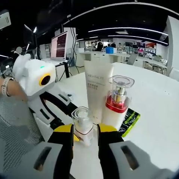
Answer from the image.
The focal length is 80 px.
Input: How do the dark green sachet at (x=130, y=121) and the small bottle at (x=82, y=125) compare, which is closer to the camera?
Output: The small bottle
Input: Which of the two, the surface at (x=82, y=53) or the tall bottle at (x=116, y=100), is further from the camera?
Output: The surface at (x=82, y=53)
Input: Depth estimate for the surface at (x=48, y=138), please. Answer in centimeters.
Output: 18 cm
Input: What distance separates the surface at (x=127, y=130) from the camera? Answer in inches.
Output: 8 in
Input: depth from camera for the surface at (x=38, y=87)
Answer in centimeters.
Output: 12 cm
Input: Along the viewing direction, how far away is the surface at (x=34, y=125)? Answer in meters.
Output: 0.21 m
